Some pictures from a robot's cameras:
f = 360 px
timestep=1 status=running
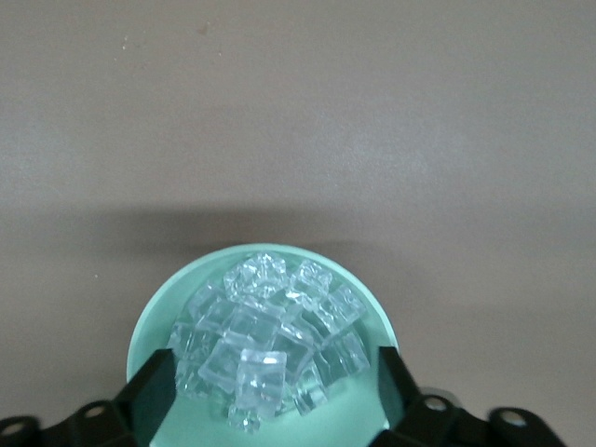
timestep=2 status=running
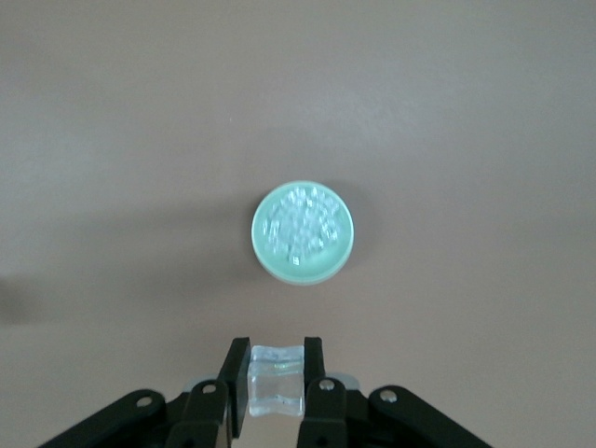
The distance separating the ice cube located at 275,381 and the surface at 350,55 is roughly 44.7 cm.
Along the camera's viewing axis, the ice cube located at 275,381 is 14.3 cm out.
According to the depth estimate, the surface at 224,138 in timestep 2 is 50.1 cm from the camera.
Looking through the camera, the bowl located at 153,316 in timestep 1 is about 18.6 cm away.
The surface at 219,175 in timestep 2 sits 51.0 cm from the camera.
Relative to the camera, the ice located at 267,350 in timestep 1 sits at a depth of 19.9 cm.
